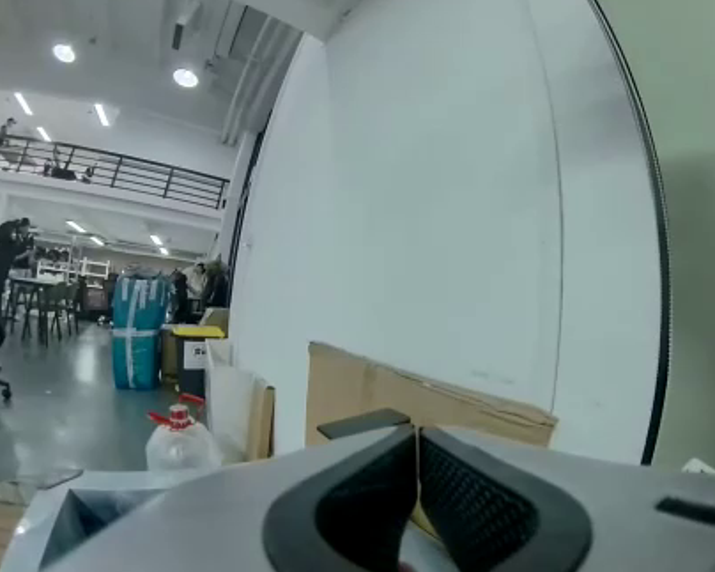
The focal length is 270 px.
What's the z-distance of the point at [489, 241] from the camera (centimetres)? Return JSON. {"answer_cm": 30.5}
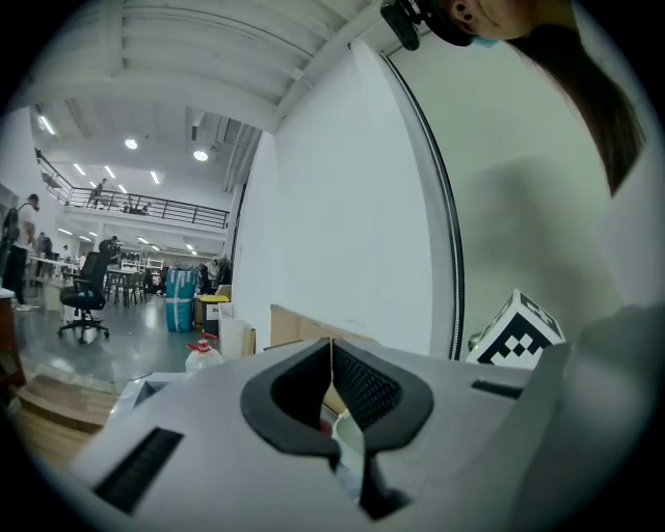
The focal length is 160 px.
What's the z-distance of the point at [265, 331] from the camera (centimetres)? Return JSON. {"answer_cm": 80.3}
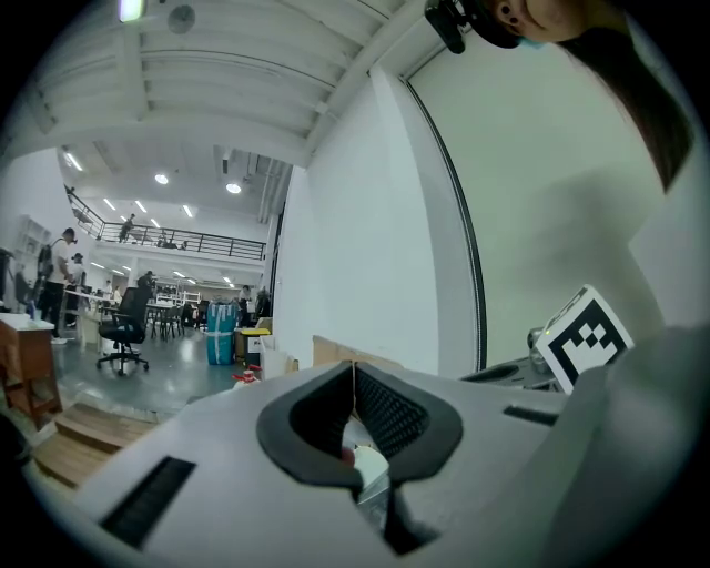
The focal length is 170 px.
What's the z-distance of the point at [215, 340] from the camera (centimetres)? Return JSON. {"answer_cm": 186.2}
